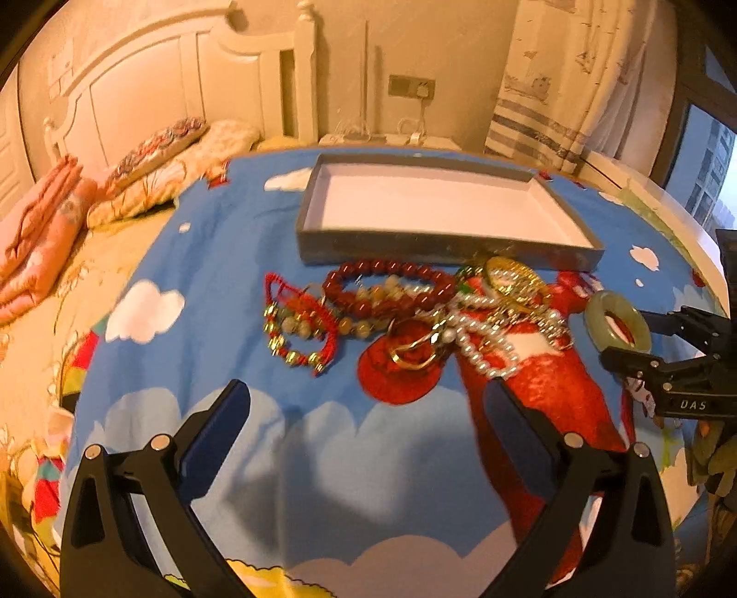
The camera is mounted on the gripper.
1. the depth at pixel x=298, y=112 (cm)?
About 83.9 cm from the camera.
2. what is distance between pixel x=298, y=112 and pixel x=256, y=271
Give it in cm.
It's about 92.9 cm.
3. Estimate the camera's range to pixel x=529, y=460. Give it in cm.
That's 6.7 cm.
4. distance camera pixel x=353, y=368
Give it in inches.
The camera is 6.3 in from pixel x=353, y=368.
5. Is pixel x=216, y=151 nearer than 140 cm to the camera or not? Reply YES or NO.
YES
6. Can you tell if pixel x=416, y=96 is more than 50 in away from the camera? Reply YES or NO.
NO
